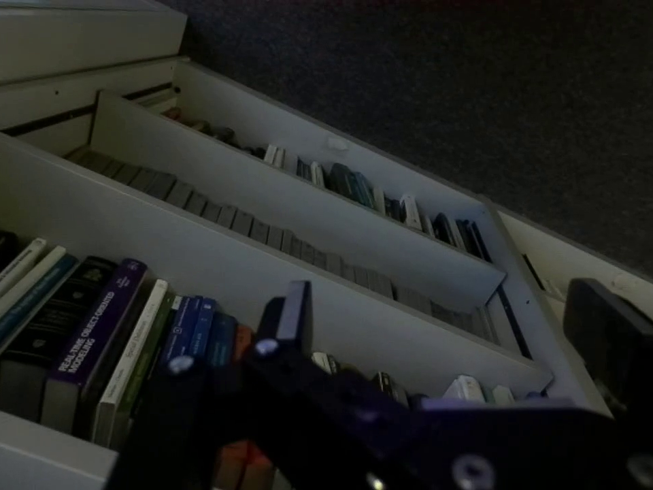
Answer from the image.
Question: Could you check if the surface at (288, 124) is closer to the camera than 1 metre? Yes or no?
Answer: no

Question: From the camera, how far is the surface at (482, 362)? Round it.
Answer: 0.74 metres

